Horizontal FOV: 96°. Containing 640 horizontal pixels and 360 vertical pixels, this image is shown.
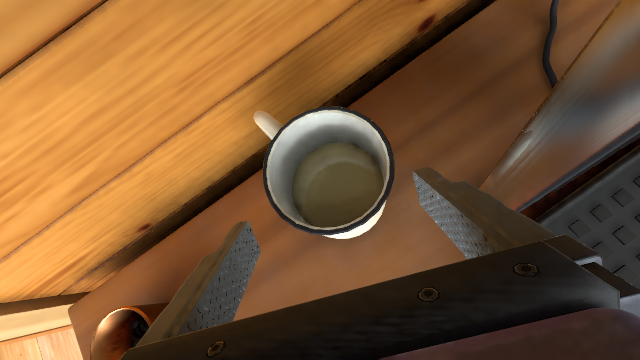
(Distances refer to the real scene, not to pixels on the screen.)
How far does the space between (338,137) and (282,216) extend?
0.097 m

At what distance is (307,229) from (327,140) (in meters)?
0.101

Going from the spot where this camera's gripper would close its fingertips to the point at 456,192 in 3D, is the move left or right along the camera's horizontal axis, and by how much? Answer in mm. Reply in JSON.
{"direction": "right", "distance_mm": 52}

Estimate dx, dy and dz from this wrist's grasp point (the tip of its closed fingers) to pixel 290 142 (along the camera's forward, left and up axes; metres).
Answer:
(0.048, 0.032, 0.051)

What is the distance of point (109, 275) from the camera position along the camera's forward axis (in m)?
0.400

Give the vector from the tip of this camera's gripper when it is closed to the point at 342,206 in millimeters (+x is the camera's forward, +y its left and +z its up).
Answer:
(71, -11, -3)

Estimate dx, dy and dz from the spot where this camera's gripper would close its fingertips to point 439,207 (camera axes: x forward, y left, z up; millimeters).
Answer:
(-44, -50, 7)

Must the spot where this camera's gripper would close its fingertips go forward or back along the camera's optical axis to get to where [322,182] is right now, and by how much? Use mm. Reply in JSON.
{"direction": "forward", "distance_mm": 80}

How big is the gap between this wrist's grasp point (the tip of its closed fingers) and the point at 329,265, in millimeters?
127

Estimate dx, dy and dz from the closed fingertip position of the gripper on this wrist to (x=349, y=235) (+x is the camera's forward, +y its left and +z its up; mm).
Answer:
(66, -17, -27)

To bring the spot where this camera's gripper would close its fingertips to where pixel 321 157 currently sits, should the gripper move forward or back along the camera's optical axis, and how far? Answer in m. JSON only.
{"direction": "forward", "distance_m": 0.086}

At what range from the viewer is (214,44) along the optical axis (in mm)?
206

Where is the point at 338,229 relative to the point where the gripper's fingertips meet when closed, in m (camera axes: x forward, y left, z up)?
(0.005, -0.004, -0.011)

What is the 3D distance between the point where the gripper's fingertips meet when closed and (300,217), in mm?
71

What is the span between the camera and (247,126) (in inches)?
12.11

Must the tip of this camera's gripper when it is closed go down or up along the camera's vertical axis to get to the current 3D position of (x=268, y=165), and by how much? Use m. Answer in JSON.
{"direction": "up", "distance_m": 0.031}

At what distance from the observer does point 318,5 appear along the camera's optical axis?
23.2cm

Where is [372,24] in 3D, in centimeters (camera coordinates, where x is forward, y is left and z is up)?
(29.1, -5.3, 15.6)

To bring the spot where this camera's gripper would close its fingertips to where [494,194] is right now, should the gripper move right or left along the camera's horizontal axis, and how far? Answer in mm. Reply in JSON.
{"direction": "right", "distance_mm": 99}

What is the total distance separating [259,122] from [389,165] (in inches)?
4.45
